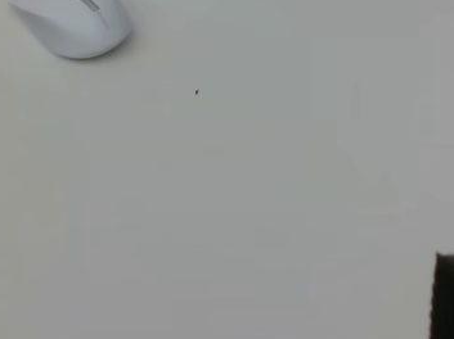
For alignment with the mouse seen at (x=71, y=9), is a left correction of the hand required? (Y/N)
Y
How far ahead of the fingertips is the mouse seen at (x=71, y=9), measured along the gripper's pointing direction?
39.6 cm
